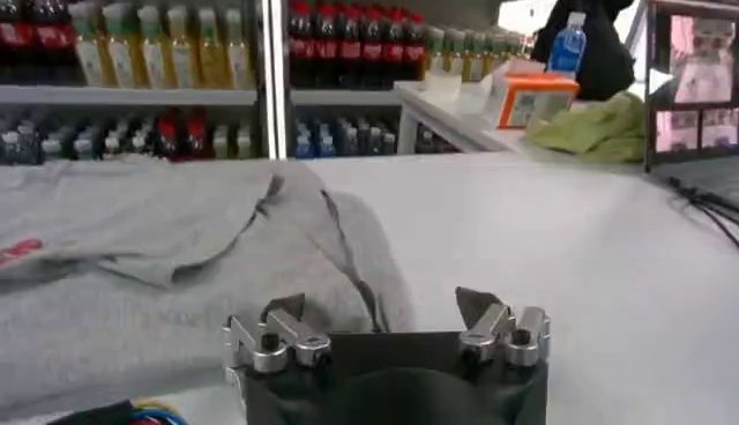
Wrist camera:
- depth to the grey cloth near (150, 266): 10.7 in.
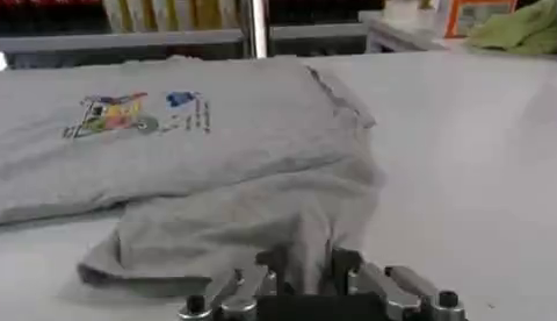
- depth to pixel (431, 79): 23.6 in.
